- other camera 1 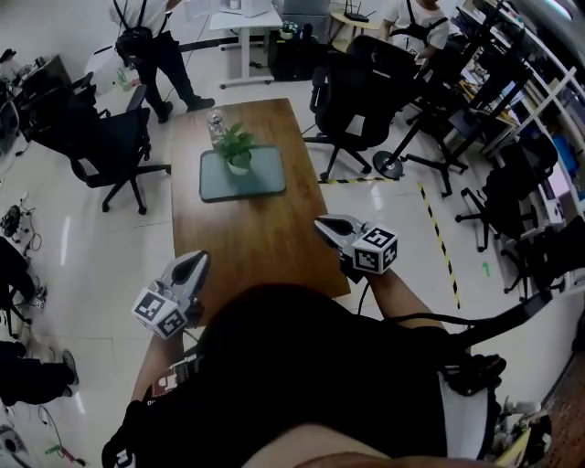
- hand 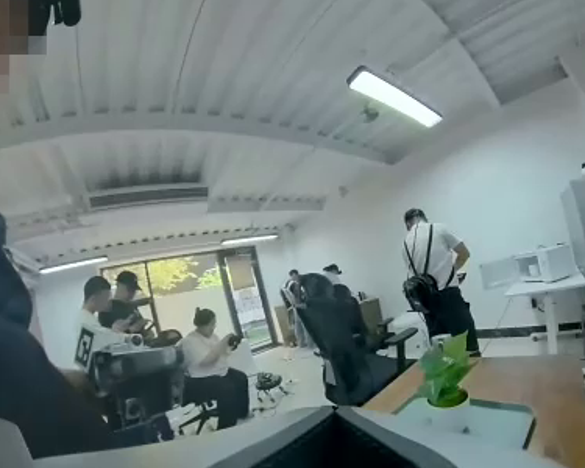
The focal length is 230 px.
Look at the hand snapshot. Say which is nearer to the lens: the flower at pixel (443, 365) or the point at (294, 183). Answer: The flower at pixel (443, 365)
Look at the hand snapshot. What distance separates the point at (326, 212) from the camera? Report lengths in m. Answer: About 4.80 metres
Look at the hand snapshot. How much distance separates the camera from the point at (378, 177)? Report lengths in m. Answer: About 3.67 metres
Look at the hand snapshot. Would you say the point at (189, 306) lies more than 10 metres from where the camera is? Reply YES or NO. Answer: NO
